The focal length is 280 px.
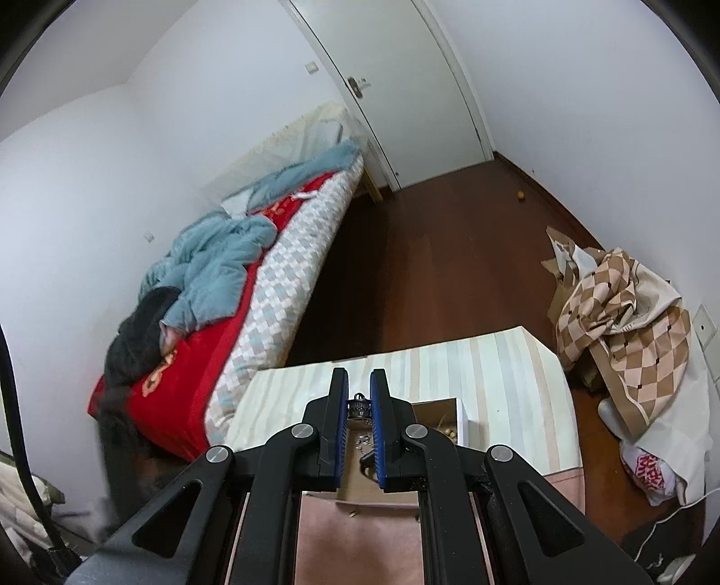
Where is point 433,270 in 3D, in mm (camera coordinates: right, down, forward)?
(354, -166, 1272)

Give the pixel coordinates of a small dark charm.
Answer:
(359,406)

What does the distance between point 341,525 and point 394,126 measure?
2304 millimetres

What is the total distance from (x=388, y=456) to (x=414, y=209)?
1.92m

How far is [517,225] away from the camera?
1.21m

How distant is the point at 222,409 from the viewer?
524mm

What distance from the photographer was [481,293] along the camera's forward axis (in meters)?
1.04

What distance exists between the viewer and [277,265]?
34.80 inches

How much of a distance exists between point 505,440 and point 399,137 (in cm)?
219.9

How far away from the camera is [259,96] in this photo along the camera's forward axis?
5.495 ft

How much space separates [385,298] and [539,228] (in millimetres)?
853

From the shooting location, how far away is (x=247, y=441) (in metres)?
0.45

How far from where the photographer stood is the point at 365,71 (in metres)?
1.52

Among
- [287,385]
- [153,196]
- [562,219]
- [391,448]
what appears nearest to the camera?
[391,448]

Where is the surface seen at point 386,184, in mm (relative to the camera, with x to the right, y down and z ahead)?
(240, -1029, 2195)

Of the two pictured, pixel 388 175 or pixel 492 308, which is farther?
pixel 388 175

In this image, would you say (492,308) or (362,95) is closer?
(492,308)

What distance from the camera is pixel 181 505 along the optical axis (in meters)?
0.04
